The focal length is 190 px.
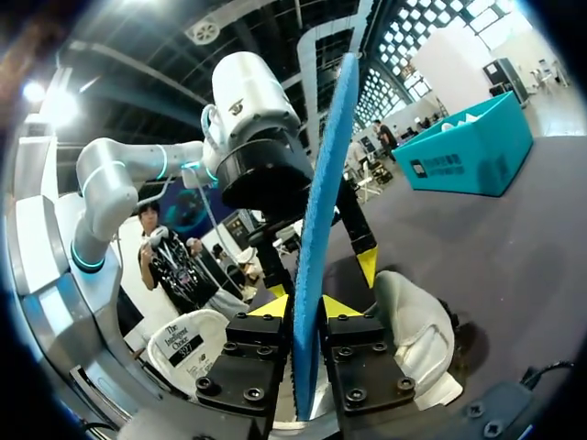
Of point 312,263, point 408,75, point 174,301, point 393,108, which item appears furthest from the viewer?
point 393,108

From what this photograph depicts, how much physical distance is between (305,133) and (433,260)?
758.4cm

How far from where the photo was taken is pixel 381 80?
5.353m

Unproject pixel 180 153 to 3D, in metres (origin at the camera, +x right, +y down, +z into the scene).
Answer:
(-0.383, -0.219, 0.468)

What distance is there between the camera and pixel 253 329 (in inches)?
2.85

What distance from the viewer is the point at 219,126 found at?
0.210 m

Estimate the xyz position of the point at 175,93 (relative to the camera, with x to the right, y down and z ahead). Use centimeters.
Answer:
(-342.1, -345.5, 329.5)

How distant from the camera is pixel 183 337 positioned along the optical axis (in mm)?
108

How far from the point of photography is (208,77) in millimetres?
3562

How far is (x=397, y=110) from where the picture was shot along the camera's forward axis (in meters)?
5.634

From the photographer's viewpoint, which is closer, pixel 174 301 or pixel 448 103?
pixel 174 301

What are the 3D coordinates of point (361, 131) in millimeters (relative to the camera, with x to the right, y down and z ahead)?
(2093, -3536, 6447)

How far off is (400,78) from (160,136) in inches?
309.73

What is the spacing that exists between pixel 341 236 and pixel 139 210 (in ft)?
4.692

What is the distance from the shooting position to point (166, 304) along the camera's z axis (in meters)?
2.075

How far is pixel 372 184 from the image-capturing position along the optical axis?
14.066ft

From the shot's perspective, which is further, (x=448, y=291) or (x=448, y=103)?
(x=448, y=103)

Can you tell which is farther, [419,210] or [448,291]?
[419,210]

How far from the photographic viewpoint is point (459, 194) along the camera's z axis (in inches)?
12.91

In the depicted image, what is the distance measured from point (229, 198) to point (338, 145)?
0.344 ft

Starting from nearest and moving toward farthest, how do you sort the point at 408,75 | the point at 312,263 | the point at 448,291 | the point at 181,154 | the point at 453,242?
the point at 312,263 < the point at 448,291 < the point at 453,242 < the point at 181,154 < the point at 408,75

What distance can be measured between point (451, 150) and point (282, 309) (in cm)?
40.6

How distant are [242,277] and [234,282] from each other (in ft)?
1.229
